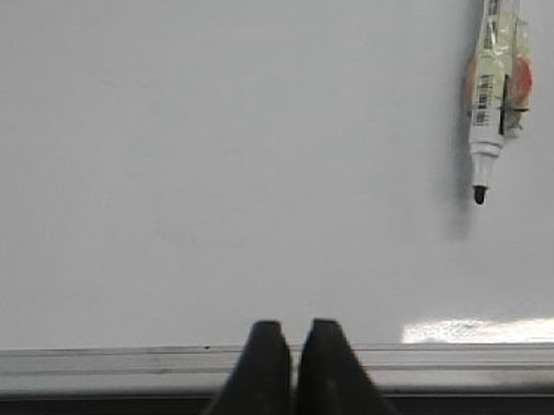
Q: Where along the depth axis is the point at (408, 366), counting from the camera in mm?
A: I'd estimate 315 mm.
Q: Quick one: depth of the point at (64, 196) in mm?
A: Approximately 349 mm.
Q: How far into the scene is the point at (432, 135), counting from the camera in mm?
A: 340 mm or so.
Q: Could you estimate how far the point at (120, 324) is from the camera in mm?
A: Maybe 332 mm.
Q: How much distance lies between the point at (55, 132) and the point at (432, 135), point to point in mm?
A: The distance is about 180 mm.
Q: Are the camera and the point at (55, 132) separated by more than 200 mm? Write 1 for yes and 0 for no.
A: 1
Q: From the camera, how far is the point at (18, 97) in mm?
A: Estimated at 363 mm.
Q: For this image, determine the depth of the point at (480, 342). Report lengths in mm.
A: It's 317 mm away.
